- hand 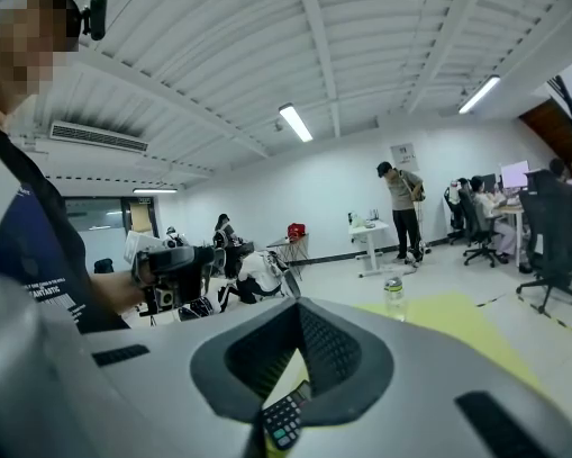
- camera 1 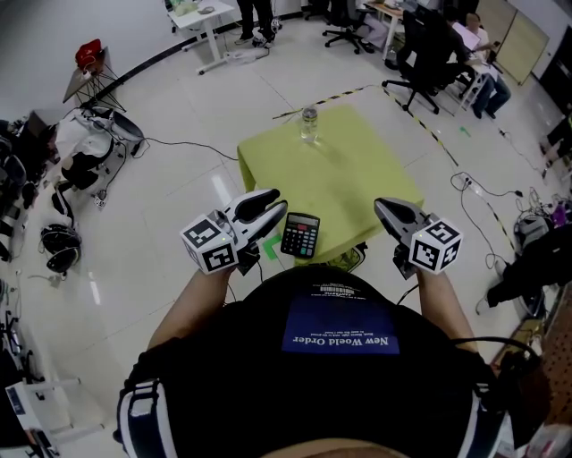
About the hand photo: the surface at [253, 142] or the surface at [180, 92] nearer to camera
surface at [180, 92]

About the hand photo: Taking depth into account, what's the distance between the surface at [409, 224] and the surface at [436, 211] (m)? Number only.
1.13

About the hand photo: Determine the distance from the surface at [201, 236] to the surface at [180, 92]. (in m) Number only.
4.09

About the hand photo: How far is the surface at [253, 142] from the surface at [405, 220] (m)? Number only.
3.24

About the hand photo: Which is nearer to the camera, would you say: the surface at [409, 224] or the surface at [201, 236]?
surface at [409, 224]

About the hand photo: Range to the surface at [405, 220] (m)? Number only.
2.34

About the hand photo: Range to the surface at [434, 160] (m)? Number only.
2.55

